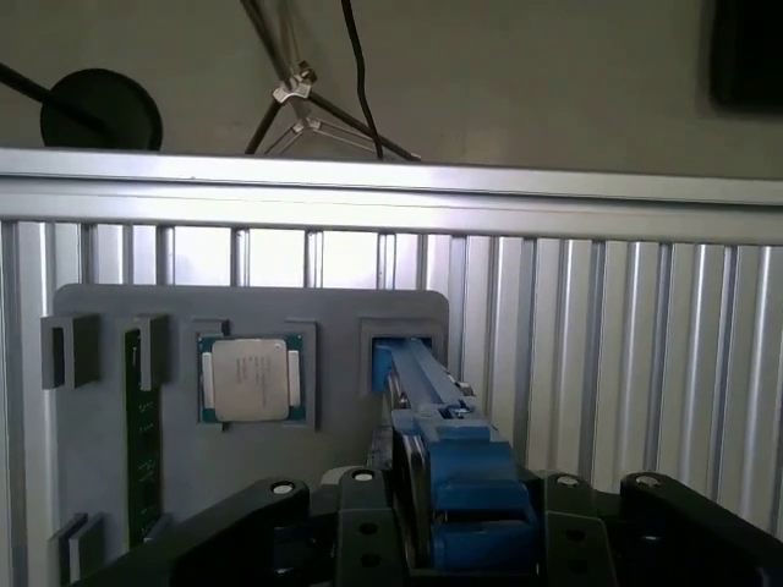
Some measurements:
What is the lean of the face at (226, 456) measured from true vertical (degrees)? About 88 degrees
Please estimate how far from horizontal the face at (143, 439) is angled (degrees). About 74 degrees
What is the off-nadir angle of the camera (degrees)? About 4 degrees
